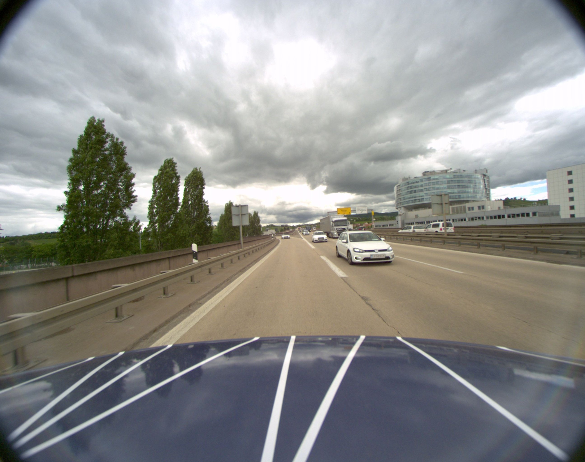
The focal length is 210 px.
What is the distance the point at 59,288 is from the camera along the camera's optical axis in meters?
3.66

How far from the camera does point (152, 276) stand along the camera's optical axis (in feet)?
19.7

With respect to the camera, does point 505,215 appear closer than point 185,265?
No

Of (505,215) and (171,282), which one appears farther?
(505,215)

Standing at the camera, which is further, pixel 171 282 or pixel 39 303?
pixel 171 282

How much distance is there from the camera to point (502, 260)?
8.49m

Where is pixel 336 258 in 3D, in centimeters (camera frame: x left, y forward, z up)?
(-238, 1136, -140)

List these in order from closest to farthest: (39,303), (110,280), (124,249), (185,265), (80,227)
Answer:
(39,303)
(110,280)
(185,265)
(80,227)
(124,249)

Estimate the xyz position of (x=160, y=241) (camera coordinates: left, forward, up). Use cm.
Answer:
(1707, 2626, -112)

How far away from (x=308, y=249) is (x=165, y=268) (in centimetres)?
1213

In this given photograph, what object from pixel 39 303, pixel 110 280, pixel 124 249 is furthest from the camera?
pixel 124 249

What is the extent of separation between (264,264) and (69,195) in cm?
1679

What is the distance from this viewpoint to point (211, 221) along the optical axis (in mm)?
37672

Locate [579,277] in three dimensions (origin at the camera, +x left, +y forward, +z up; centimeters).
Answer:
(-794, 571, -124)

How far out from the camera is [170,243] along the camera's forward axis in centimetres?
2493

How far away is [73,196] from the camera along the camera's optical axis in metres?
14.7

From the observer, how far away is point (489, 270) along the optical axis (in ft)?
23.2

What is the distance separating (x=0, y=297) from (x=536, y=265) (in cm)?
1352

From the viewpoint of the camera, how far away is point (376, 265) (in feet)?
29.1

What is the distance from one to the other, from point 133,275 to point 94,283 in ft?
3.36

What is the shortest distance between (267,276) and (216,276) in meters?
2.02

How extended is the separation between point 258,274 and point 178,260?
293 centimetres

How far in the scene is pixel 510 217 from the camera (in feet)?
234
